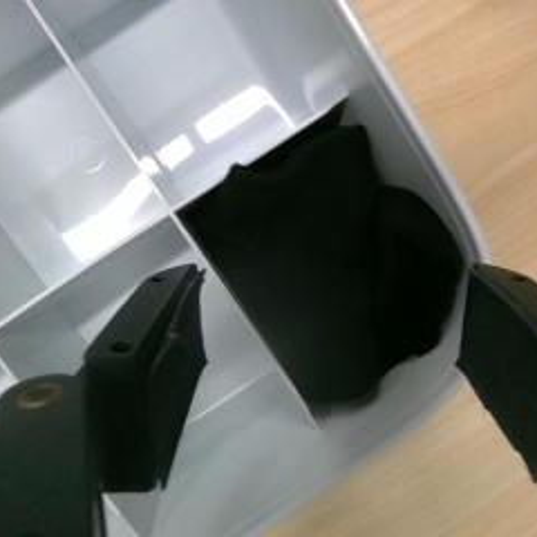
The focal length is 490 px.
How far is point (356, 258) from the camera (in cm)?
13.8
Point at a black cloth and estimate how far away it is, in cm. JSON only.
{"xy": [334, 251], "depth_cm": 13.7}
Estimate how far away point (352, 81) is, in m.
0.128
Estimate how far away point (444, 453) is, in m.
0.207
